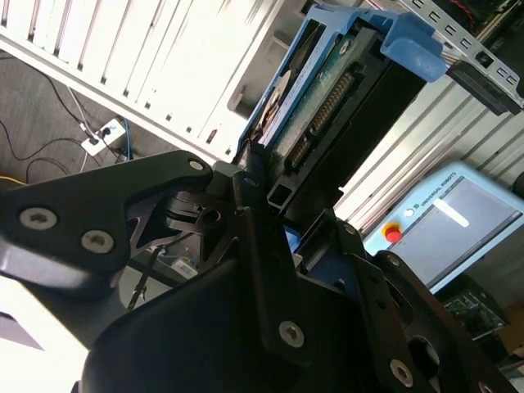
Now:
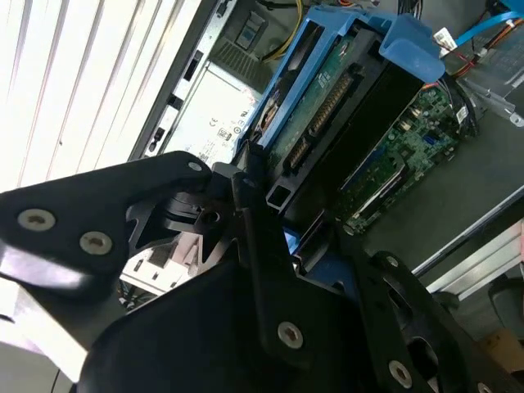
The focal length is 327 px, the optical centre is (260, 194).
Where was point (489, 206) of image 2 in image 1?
out of view
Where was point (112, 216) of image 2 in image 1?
on the gripper
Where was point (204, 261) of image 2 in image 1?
on the gripper
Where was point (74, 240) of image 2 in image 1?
on the gripper
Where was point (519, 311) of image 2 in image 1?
out of view
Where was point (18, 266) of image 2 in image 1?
moved
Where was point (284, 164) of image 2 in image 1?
moved
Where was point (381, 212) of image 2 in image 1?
[505, 39]
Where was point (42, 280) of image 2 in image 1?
moved
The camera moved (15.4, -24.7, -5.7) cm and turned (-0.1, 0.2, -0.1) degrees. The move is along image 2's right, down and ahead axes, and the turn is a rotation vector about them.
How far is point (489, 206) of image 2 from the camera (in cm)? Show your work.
Match in image 1: out of view, so can't triangulate
Estimated depth ≈ 33.1 cm
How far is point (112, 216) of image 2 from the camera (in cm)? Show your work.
Match in image 1: it moves with the camera, so can't triangulate
Estimated depth ≈ 7.6 cm
